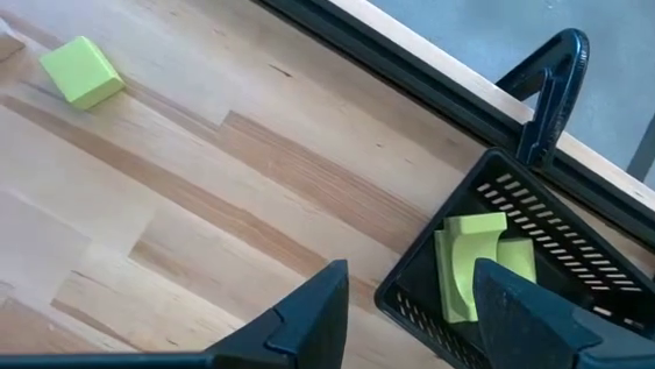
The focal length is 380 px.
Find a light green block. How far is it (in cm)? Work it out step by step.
Pixel: (76, 64)
Endpoints: (60, 88), (104, 56)
Apparent size = √((104 − 60)² + (88 − 56)²) = 54 px
Physical size ≈ 3.1 cm
Depth = focal length × physical size / apparent size = 380 × 3.1 / 54 = 21.8 cm
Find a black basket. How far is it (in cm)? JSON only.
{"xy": [585, 271], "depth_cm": 25.8}
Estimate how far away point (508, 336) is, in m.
0.08
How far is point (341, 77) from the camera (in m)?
0.26
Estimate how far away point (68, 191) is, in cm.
23.1
